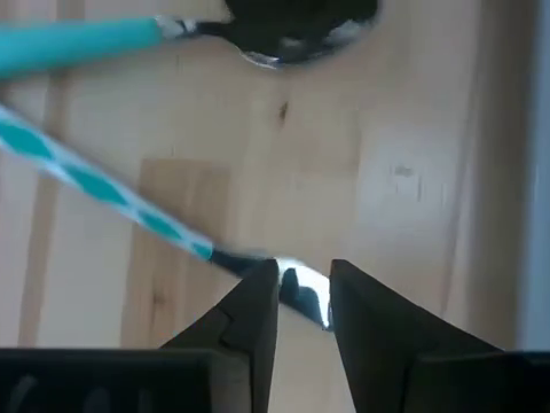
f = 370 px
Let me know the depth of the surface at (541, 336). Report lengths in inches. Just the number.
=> 6.0
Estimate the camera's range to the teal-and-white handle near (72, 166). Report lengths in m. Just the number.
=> 0.146
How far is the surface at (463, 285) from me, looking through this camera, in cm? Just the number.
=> 15.2
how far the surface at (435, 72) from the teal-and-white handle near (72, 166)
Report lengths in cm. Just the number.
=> 15.1
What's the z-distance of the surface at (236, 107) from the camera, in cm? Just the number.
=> 15.3
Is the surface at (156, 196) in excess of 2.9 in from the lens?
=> Yes
